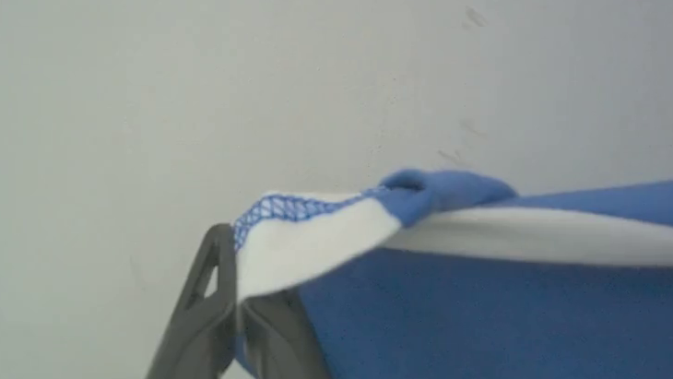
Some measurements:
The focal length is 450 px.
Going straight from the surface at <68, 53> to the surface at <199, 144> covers 11 centimeters.
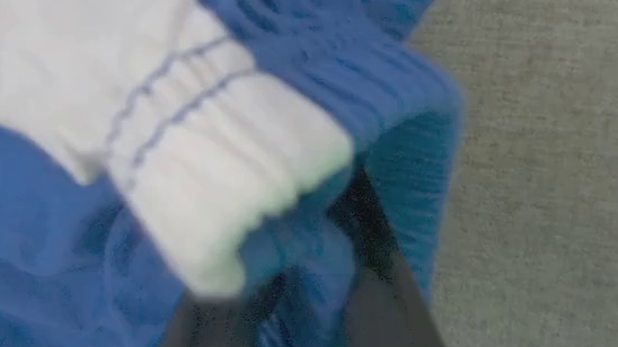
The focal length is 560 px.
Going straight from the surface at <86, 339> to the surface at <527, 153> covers 13 centimeters.
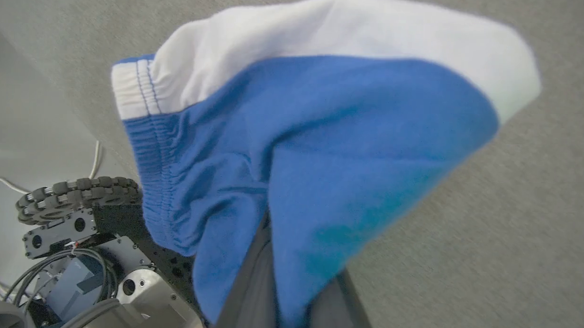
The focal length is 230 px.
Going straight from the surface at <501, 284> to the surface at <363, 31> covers 16 centimeters.
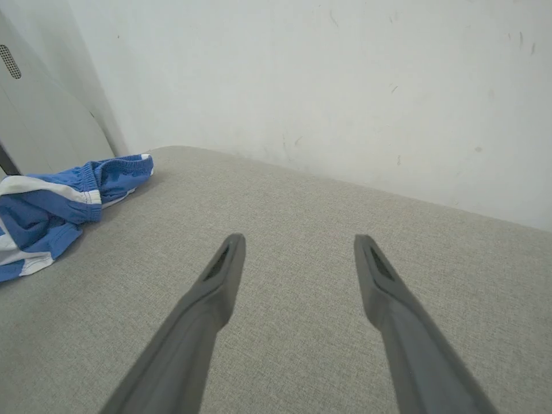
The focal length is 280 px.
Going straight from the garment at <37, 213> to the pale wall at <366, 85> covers 51 centimeters.
